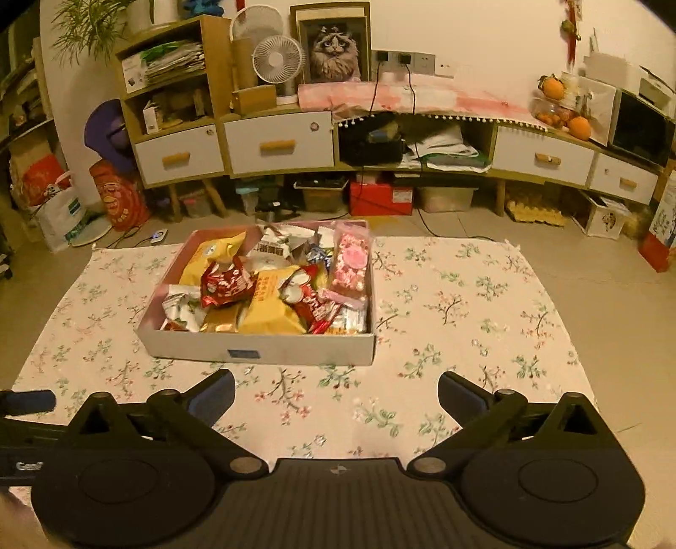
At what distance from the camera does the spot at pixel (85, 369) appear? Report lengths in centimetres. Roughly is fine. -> 30
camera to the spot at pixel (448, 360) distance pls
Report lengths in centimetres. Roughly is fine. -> 30
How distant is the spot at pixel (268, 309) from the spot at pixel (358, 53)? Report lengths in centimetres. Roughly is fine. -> 111
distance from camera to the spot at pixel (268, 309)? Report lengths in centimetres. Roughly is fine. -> 30
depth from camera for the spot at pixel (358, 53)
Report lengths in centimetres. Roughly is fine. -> 90
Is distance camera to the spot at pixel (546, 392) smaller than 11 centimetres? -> no
